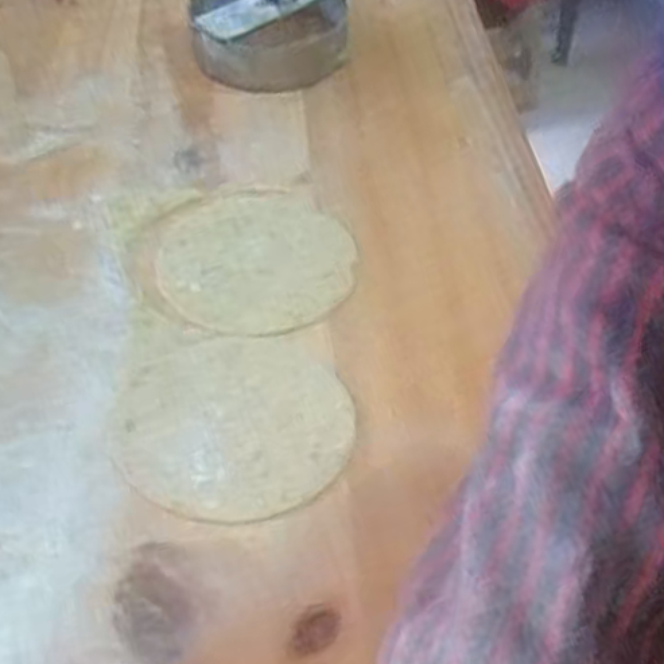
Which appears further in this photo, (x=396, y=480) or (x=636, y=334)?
(x=396, y=480)

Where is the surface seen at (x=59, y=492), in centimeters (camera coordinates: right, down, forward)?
(-14.4, 8.5, 52.6)

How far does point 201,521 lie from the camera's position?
0.517 meters

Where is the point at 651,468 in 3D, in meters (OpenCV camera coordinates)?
(0.109, 0.046, 0.331)

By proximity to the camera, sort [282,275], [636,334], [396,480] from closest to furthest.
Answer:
[636,334]
[396,480]
[282,275]

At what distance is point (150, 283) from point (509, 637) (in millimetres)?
382

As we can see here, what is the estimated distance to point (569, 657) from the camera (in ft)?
1.050

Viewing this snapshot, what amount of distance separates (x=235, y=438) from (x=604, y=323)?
10.51 inches

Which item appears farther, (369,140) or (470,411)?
(369,140)

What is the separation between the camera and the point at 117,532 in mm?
509

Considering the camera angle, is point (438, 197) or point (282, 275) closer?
point (282, 275)

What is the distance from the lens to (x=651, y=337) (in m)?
0.333

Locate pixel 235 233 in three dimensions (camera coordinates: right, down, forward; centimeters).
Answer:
(-6.7, -6.8, 67.7)

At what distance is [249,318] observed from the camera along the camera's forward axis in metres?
0.618

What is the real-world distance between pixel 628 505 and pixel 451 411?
0.242 meters

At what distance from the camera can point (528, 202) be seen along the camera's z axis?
0.701 metres

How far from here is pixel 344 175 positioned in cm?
71.8

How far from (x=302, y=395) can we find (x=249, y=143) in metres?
0.251

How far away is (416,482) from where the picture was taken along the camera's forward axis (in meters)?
0.530

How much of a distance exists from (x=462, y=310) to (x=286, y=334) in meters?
0.117

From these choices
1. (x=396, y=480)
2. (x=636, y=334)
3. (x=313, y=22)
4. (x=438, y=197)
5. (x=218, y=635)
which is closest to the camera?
(x=636, y=334)

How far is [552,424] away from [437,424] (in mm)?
219

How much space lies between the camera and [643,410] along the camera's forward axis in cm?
33.3
